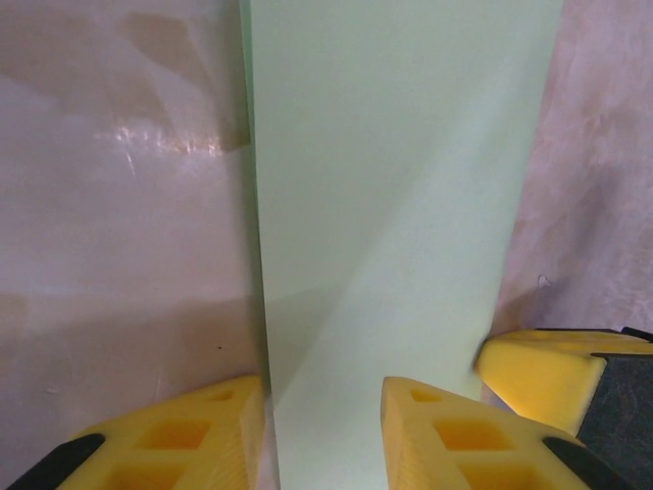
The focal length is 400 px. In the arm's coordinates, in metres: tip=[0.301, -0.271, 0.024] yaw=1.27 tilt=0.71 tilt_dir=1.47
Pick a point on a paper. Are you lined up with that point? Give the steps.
Paper: at (395, 107)
Spot straight below the gripper: (303, 379)
Gap right in the image ~ 0.025 m
Gap up in the image ~ 0.064 m
Image right, in the arm's axes = (cos(yaw), sin(yaw)) = (cos(1.27), sin(1.27)) = (0.296, 0.955)
Image up, in the arm's axes = (-sin(yaw), cos(yaw)) = (-0.955, 0.296)
Move = gap right * image right + gap up * image up = 0.025 * (0.296, 0.955) + 0.064 * (-0.955, 0.296) = (-0.054, 0.043) m
New position = tip + move = (0.301, -0.271) + (-0.054, 0.043) = (0.247, -0.228) m
Length of the move = sqrt((-0.054)**2 + 0.043**2) = 0.069 m
Lined up (within 0.02 m)? 0.069 >= 0.02, so no
